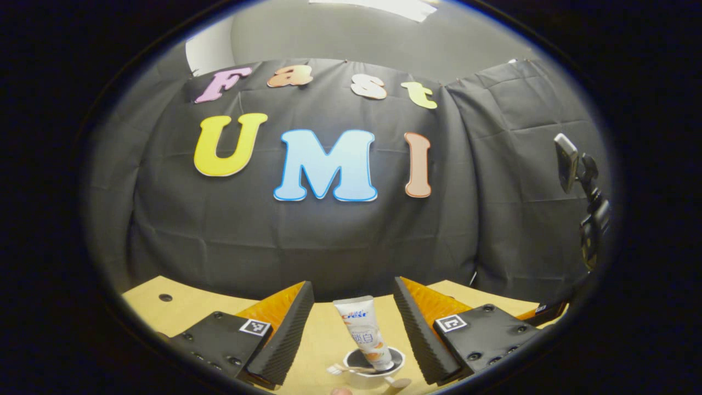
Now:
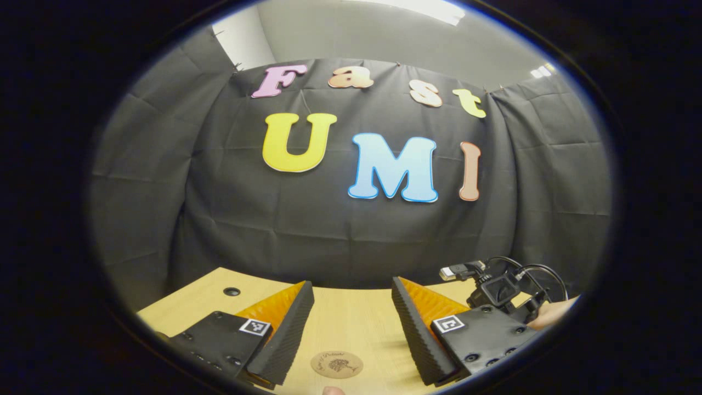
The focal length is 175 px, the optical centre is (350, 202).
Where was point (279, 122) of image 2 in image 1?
[212, 125]
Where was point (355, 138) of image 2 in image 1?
[284, 136]
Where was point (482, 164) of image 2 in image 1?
[433, 157]
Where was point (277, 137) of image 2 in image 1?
[208, 141]
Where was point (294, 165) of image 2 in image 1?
[222, 168]
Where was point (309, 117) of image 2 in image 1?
[240, 118]
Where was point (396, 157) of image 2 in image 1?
[327, 152]
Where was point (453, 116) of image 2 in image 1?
[398, 107]
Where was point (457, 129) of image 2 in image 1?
[402, 121]
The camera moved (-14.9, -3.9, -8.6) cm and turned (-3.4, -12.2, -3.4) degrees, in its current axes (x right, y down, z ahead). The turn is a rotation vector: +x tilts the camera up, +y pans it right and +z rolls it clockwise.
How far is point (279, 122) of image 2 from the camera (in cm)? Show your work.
Same point in image 1: (212, 125)
Lens distortion: too large to triangulate
Estimated depth ≈ 77.5 cm
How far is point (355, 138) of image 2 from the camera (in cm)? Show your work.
Same point in image 1: (284, 136)
Lens distortion: too large to triangulate
Estimated depth ≈ 79.0 cm
